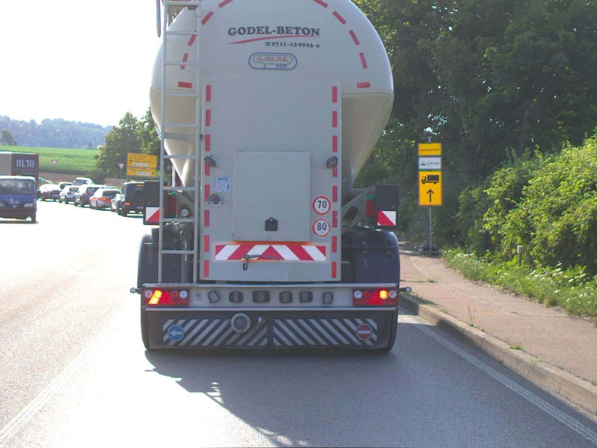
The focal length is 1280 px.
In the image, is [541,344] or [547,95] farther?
[547,95]

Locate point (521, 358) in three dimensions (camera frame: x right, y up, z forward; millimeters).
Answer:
(2034, -1219, 11678)

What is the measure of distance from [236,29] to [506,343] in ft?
13.3

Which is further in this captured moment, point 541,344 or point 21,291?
point 21,291

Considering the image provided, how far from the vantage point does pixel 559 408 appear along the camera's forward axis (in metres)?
9.63

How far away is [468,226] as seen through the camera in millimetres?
33729

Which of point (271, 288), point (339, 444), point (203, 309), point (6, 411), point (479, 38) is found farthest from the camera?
point (479, 38)

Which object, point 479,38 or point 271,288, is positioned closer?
point 271,288

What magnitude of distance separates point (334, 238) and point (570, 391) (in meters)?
2.94

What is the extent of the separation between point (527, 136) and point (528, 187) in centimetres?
788

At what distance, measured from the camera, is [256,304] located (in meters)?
12.0

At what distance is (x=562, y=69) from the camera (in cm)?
3475

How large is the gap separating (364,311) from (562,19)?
75.8 feet

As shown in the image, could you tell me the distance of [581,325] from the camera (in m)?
14.8

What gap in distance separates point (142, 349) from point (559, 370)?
441 cm

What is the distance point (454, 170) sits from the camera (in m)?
37.9

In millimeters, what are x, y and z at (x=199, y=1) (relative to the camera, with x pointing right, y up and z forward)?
(-1049, 2342, 13563)

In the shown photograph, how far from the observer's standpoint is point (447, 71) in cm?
3472

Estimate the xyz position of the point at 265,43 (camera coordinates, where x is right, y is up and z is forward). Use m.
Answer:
(-0.32, 1.72, 12.26)

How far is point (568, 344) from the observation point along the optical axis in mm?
12699

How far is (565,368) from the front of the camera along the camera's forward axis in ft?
35.7

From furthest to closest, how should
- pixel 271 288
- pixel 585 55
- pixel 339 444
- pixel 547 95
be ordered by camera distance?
pixel 547 95
pixel 585 55
pixel 271 288
pixel 339 444

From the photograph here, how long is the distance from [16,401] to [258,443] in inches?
94.6
